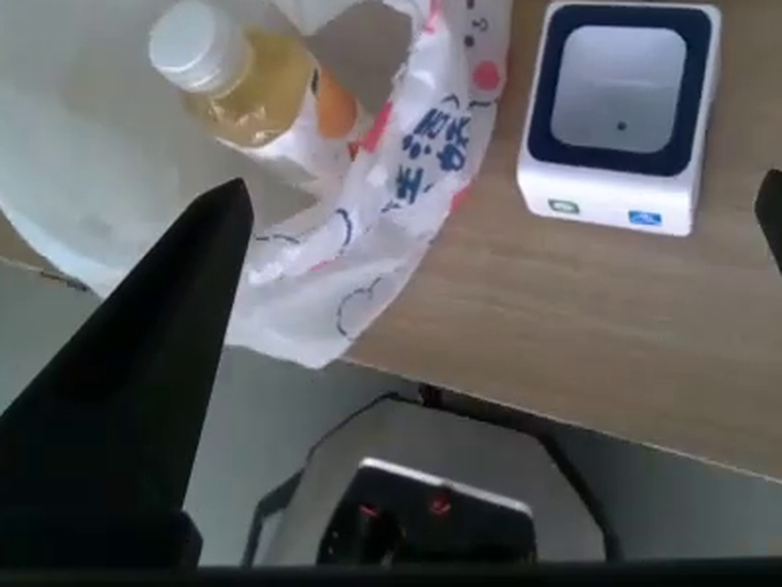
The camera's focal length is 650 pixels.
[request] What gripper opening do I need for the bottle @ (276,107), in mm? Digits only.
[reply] 59
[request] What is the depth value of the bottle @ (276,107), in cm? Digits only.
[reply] 31.1
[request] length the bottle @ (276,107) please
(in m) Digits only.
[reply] 0.113
